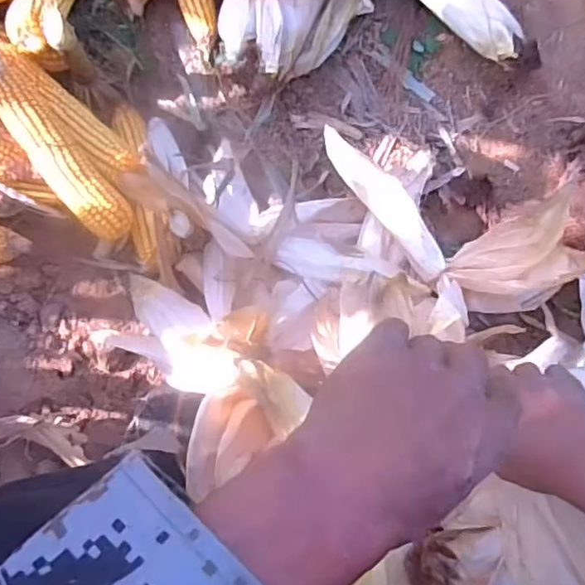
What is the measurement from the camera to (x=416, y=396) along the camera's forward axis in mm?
289

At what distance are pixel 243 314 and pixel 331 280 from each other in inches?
4.32

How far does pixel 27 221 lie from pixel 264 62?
0.355 meters

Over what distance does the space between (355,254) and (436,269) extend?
0.095 m

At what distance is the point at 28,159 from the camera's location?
748 millimetres

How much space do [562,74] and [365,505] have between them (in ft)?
2.380

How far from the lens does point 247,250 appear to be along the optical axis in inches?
28.96

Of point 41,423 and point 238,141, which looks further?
point 238,141

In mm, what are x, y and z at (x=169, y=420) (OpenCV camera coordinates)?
(-145, 152, 737)

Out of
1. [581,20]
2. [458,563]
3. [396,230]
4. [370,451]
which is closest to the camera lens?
[370,451]

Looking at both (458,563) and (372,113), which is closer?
(458,563)

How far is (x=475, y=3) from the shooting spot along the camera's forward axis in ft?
2.466

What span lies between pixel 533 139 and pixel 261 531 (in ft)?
2.306

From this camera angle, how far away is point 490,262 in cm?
66.1

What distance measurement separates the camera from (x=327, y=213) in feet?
2.526

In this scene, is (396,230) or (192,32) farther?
(192,32)

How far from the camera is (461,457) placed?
0.920ft

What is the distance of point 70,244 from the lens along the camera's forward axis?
0.798 m

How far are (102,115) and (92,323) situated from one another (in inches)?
11.04

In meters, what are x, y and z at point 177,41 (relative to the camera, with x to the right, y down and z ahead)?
(-0.152, -0.334, 0.843)

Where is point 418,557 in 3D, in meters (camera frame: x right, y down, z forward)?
(0.105, 0.220, 0.513)

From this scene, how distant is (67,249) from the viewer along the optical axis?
0.799 metres

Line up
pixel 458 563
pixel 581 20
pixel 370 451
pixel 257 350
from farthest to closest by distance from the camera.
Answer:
pixel 581 20 > pixel 257 350 > pixel 458 563 > pixel 370 451
